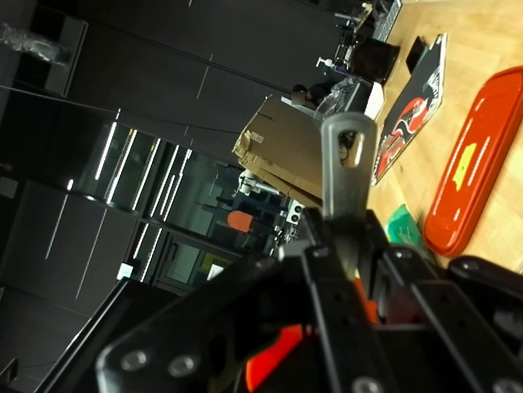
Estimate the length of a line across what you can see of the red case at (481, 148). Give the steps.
Physical size ≈ 23.7 cm
Edge pixels: (436, 253), (517, 66)
Size in pixels = √((517 - 436)² + (253 - 66)²) = 204 px
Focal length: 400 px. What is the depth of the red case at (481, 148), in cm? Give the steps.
Distance from the camera = focal length · physical size / size in pixels = 400 · 23.7 / 204 = 46.5 cm
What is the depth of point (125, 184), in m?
5.029
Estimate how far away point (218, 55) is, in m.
4.826
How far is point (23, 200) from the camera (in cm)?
500.9
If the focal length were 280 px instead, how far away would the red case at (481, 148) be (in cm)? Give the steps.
Distance from the camera = focal length · physical size / size in pixels = 280 · 23.7 / 204 = 32.5 cm
